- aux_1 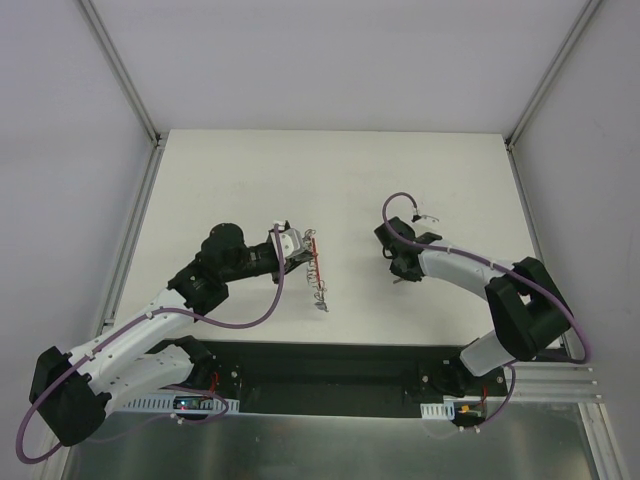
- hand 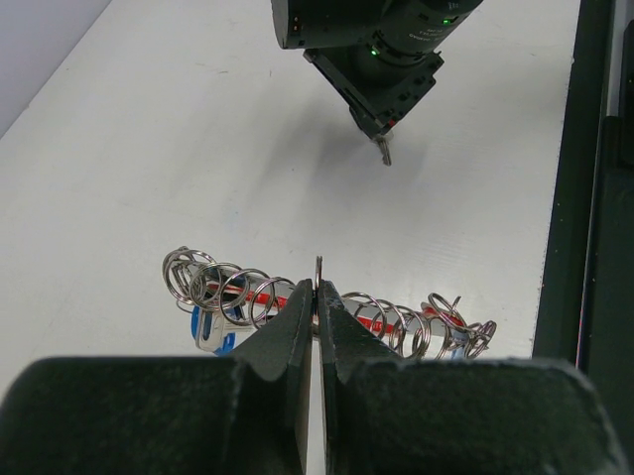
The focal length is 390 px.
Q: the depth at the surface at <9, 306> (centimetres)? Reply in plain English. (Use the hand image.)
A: It's about 42.2 centimeters away.
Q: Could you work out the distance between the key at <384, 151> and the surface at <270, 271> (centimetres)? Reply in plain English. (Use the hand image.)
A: Just about 17.4 centimeters.
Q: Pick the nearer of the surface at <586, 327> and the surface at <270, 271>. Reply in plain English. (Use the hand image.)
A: The surface at <586, 327> is in front.
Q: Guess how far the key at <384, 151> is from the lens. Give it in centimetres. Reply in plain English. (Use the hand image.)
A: 41.4 centimeters or so.
